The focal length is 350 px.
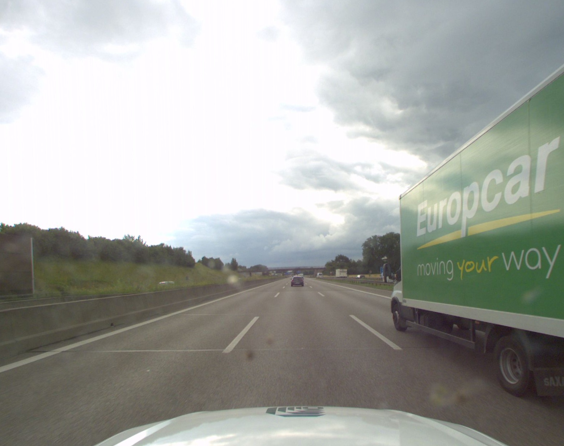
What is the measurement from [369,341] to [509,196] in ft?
15.2

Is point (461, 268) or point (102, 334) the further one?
point (102, 334)

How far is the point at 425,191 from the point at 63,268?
213 feet

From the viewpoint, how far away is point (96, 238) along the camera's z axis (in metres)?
77.4

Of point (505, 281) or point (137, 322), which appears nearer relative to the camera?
point (505, 281)

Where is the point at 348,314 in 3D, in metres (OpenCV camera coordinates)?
(2.56, 3.45, 12.93)

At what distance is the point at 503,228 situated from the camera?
4.12 m

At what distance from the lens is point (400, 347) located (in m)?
6.86

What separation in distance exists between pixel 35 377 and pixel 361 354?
17.9ft

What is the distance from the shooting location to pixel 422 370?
513cm

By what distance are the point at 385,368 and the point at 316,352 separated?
1.60 meters

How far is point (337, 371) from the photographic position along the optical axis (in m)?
5.17

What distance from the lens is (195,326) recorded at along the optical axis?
1041cm

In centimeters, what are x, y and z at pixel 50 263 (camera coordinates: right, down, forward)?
(-3781, 683, 5807)

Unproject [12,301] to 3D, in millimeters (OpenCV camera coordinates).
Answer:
(-27867, 8122, 36186)

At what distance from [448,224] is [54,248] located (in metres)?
70.0

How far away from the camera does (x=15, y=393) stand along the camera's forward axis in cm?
454

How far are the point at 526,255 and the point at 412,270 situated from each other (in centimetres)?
445

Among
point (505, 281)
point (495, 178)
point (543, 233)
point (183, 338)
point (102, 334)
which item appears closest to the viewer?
point (543, 233)

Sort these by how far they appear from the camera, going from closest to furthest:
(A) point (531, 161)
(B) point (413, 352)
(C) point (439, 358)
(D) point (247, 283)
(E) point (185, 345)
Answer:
(A) point (531, 161) → (C) point (439, 358) → (B) point (413, 352) → (E) point (185, 345) → (D) point (247, 283)

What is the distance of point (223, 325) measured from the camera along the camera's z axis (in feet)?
34.4

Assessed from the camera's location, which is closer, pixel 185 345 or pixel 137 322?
pixel 185 345

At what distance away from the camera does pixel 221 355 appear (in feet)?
21.2
